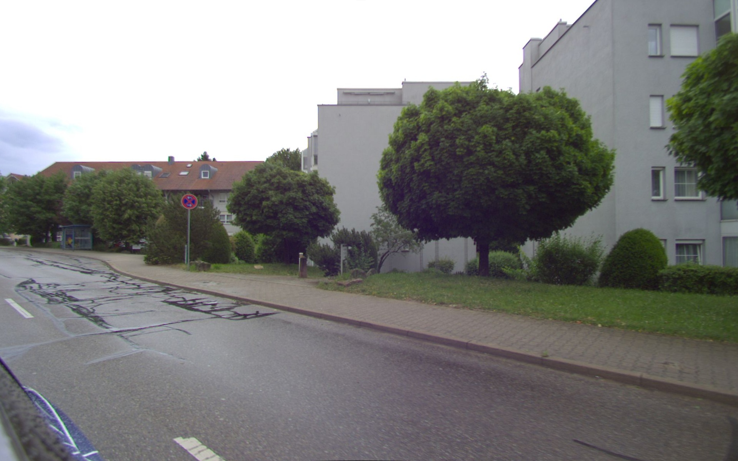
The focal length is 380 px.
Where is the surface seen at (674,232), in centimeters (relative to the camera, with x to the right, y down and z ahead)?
(1174, 12, 1450)

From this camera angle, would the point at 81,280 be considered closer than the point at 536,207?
No

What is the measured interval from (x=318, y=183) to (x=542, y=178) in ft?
34.9

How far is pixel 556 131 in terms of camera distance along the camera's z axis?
30.8ft

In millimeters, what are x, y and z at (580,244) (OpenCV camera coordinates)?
(7900, 532, 13908)

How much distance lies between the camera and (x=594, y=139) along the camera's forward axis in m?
10.2

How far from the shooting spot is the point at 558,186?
9.95 meters

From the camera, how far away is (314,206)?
56.1ft

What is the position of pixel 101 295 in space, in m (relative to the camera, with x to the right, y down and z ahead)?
(-6.29, 1.54, 9.21)

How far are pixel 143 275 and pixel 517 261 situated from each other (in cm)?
1610

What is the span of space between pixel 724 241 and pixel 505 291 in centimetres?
1207

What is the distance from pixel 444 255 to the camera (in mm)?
28488

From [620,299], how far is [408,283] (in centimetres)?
440

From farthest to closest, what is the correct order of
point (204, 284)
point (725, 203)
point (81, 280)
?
point (725, 203)
point (81, 280)
point (204, 284)

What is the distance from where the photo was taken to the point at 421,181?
10.6 meters

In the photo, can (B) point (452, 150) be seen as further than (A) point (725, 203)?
No

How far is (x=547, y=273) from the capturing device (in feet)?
47.4

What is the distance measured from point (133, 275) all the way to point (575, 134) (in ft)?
49.9

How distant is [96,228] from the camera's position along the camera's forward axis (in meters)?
38.3

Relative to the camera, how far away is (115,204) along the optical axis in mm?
32275

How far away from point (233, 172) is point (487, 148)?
50872 mm

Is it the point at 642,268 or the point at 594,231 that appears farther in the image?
the point at 594,231

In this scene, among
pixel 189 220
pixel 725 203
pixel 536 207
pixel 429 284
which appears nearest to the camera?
pixel 429 284
